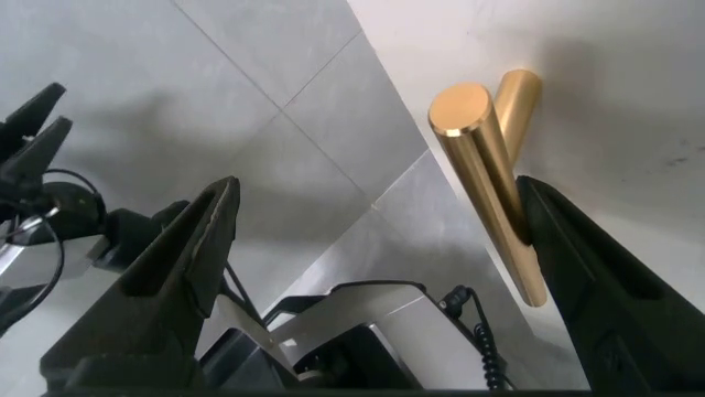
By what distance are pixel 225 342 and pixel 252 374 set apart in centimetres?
5.2

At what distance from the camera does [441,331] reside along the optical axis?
0.547 metres

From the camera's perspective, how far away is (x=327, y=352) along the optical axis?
595 mm

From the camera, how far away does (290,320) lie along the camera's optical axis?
664 millimetres

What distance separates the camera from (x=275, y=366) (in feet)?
1.439

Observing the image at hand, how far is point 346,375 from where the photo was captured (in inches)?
23.08

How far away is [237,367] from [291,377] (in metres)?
0.068

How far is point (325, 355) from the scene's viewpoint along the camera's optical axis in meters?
0.595

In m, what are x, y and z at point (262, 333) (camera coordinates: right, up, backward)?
(-0.114, -0.177, -0.469)

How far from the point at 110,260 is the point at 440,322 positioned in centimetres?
47.6

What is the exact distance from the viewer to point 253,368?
435mm

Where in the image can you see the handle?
(497, 175)

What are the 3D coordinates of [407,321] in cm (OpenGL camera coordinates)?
(8.9, -19.3, -56.0)

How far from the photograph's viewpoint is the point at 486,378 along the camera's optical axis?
1.685 ft
